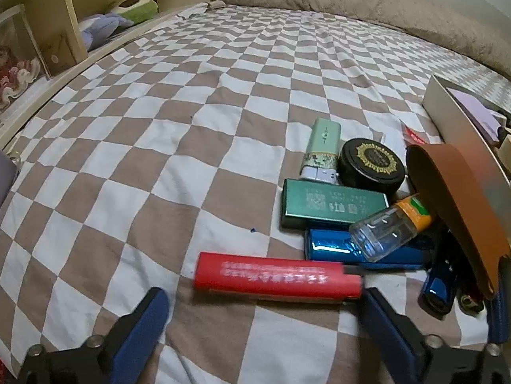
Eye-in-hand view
[request] Tell me if the red lighter would slide into a 3 cm opening without touching the sides. Return JSON.
[reply] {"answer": true}
[request] Tell me the distance from the viewpoint to the red lighter. (in cm) Round it. Return JSON.
[reply] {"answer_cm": 10}
